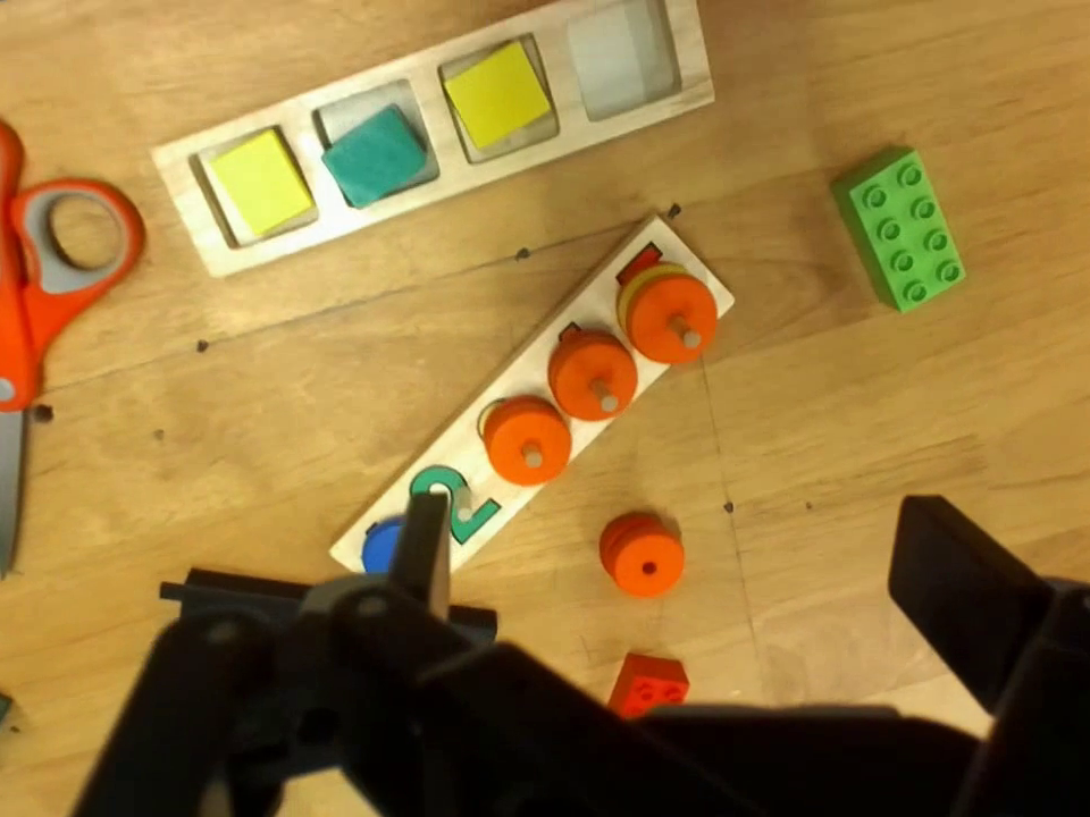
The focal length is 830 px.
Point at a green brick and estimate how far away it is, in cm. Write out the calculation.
Position in the image: (899, 229)
Edge pixels: (869, 159), (931, 299)
Size in pixels = √((931 - 869)² + (299 - 159)²) = 153 px
Real size ≈ 6.7 cm
Depth = focal length × real size / size in pixels = 830 × 6.7 / 153 = 36.3 cm
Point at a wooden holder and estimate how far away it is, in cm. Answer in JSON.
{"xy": [531, 369], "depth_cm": 36.7}
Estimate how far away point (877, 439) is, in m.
0.42
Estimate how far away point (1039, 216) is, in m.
0.38
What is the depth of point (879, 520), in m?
0.43
